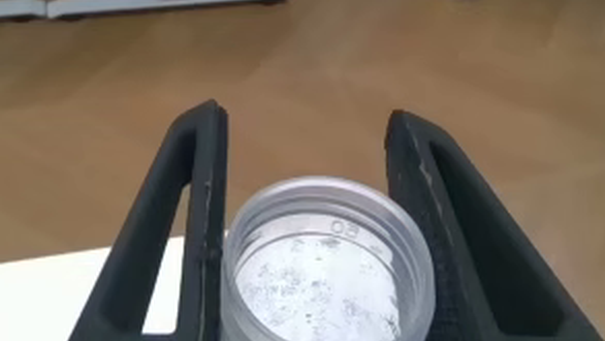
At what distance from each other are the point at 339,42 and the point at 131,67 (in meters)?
0.496

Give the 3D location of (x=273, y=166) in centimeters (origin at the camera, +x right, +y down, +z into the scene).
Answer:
(-5.8, -0.8, 130.9)

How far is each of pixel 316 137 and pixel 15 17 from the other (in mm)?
759

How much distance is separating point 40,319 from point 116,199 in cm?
94.7

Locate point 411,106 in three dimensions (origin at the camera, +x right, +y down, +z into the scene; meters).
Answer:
(0.237, -0.140, 1.488)

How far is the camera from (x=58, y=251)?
110.4 cm

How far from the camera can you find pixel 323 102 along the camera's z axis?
1453mm

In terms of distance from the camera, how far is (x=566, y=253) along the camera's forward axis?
126.3 cm

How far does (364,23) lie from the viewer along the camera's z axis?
1.671 meters

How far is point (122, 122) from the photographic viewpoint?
4.366ft

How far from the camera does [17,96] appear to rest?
52.70 inches

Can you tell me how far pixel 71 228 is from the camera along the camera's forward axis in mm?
1144

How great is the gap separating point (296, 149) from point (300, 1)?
1.730 ft

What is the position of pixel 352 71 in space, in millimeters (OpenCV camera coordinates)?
(110, -226, 1539)

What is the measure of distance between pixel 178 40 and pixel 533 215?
2.789ft

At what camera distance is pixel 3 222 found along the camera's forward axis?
3.706ft

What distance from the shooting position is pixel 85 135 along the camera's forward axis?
1295 millimetres
